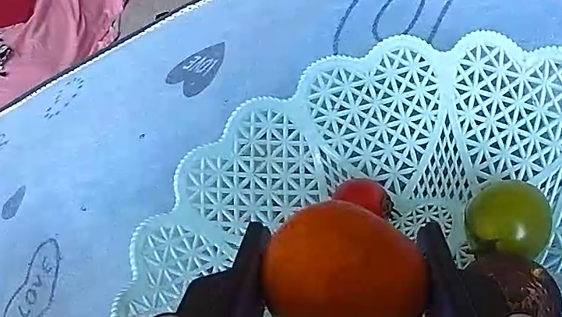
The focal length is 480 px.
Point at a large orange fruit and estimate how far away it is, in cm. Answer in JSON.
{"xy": [343, 276], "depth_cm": 9.2}
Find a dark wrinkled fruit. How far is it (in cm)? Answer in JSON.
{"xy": [524, 283], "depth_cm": 14.5}
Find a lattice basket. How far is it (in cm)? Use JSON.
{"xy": [433, 124], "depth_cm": 23.1}
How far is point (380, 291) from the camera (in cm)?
9.2
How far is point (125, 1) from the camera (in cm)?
199.7
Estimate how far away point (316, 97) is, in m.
0.242
